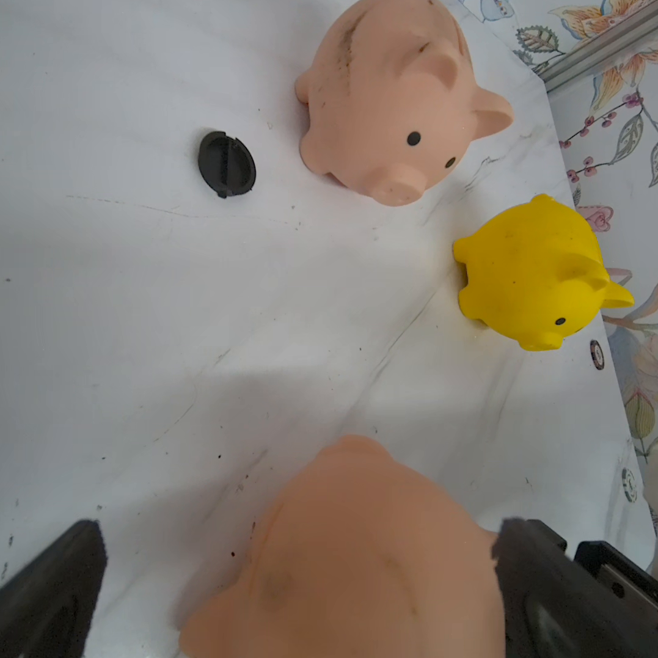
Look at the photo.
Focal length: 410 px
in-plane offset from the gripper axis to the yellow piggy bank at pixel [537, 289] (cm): 17.9 right, then 3.8 down
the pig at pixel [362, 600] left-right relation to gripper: right
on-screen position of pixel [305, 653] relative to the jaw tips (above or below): below
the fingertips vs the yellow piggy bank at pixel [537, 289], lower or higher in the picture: lower
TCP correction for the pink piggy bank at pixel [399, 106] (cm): 5.1 right, then 8.1 up
